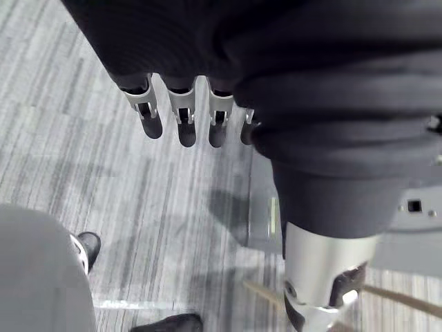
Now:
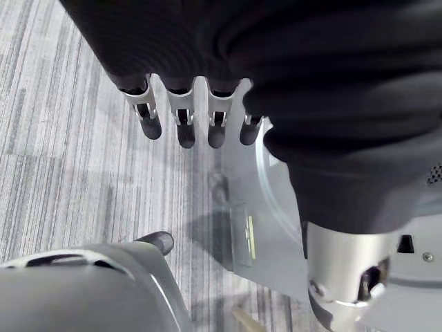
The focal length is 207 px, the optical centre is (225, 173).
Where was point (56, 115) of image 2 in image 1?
[108, 88]
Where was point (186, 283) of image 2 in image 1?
[204, 252]
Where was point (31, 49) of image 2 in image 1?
hidden
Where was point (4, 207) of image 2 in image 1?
[55, 160]
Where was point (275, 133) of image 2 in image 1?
on the gripper
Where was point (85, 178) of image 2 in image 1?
[128, 148]
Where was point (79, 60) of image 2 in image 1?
hidden
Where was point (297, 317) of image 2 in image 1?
hidden
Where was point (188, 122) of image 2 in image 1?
on the gripper
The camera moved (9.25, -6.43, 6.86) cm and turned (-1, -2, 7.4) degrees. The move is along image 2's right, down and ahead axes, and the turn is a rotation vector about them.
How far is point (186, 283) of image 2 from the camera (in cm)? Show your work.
Match in image 1: (204, 252)
Lens distortion: small
Without the rotation = (204, 252) rotated by (1, 2, -7.4) degrees = (221, 249)
Shift in x = 221 − 186 = 35 px
Pixels from centre = 221 − 225 = -4 px
Depth = (focal length × move right − pixels from centre × move ahead) / shift = (207 × 9.25 − (-4) × 6.86) / 35 = (1914.75 − (-27.44)) / 35 = 1942.19 / 35 = 55.5 cm
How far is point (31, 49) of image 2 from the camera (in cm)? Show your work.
Match in image 1: hidden, so can't triangulate
Depth ≈ 57.1 cm
